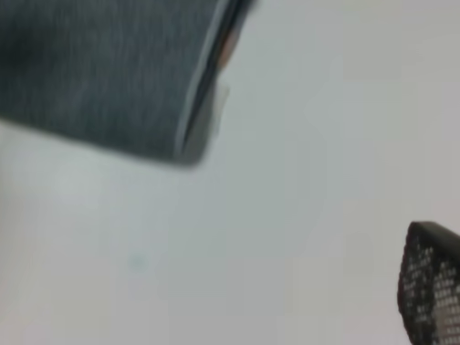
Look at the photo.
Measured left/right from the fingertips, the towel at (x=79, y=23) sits 0.06 m to the left.
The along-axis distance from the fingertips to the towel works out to 0.31 m.
